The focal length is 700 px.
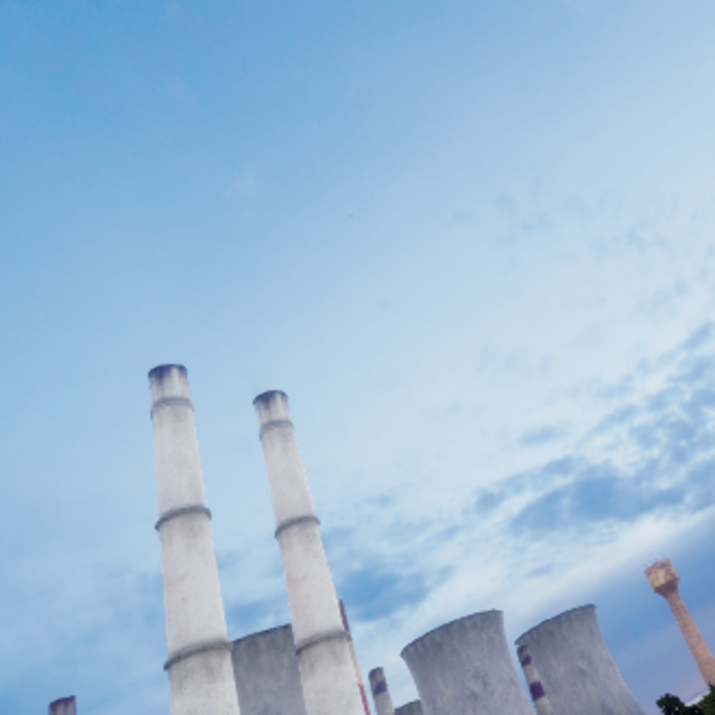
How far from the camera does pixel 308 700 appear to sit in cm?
3597

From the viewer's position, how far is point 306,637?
37.2 metres

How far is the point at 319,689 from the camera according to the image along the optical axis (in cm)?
3571

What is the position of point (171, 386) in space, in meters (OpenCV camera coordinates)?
(-9.16, 1.46, 39.74)

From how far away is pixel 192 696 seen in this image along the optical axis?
31.3 meters

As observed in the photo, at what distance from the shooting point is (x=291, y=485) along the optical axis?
41.7 m

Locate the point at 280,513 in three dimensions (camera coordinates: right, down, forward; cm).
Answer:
(-362, 847, 4101)

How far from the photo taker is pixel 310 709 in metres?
35.7

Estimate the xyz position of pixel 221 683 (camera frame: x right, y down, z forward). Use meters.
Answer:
(-4.96, 13.15, 31.73)

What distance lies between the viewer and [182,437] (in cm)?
3812

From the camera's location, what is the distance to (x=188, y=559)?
34.5 m

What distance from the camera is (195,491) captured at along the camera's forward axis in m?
36.6
